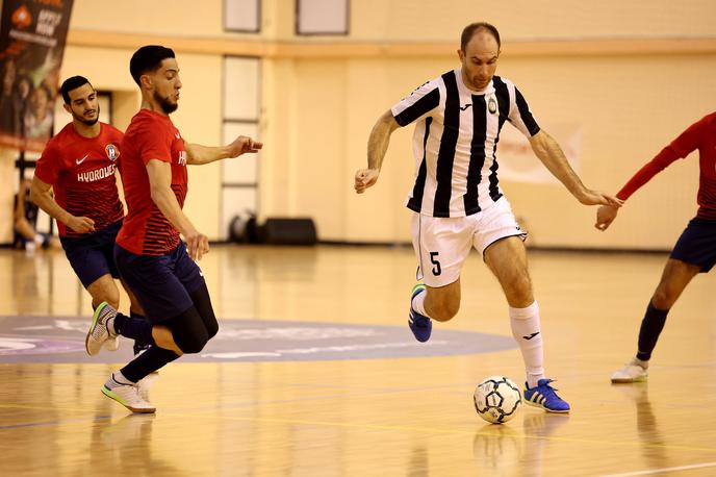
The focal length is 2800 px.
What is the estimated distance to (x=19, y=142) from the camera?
180 ft

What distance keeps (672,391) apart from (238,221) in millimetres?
45217

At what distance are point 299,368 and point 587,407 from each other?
440 cm

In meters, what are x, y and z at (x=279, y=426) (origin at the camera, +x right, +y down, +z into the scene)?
(-0.47, 1.12, 16.64)

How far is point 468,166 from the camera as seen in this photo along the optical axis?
1819 centimetres

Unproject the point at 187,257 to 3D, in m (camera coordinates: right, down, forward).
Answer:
(-1.06, 0.12, 17.44)

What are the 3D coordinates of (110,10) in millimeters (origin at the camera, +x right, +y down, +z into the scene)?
(-5286, -4863, 59875)

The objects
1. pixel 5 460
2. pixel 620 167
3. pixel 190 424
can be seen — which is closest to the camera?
pixel 5 460

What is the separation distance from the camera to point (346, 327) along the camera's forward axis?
29609mm

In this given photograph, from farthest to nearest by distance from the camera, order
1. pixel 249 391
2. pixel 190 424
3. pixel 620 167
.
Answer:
pixel 620 167 → pixel 249 391 → pixel 190 424

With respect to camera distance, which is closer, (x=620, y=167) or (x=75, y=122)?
(x=75, y=122)

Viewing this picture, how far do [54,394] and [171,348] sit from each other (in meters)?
2.27

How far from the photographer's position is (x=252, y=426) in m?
16.6

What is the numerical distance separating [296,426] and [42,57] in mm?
38436

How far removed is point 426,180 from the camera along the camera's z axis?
723 inches

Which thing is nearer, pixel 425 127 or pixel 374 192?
pixel 425 127

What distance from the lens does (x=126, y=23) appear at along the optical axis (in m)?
60.3

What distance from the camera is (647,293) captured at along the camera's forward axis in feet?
135

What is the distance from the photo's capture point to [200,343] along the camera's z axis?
16.9 m

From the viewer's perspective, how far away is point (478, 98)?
17984 millimetres

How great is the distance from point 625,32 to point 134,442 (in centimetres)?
4567

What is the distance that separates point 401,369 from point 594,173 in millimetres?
39616

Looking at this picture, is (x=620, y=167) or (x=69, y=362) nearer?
(x=69, y=362)
